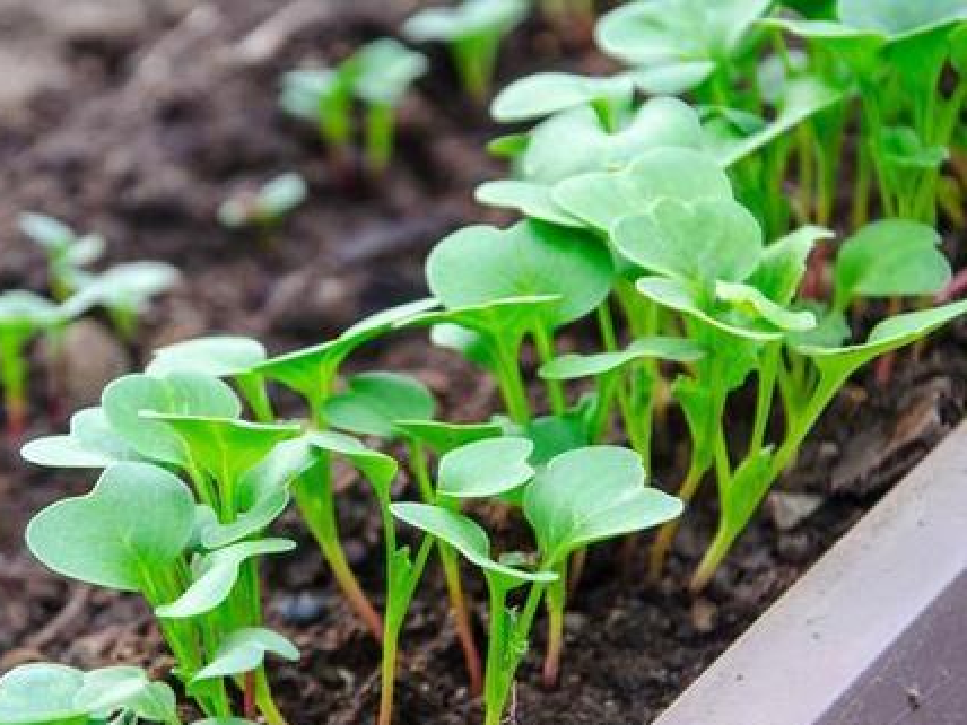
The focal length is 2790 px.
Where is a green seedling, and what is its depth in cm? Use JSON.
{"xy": [317, 479], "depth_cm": 43.9}
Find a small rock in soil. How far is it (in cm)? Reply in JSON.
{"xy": [86, 364], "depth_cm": 54.9}
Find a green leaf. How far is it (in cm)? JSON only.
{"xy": [523, 269], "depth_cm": 43.6}
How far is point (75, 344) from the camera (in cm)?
55.2
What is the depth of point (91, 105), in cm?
62.7
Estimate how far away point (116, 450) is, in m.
0.419
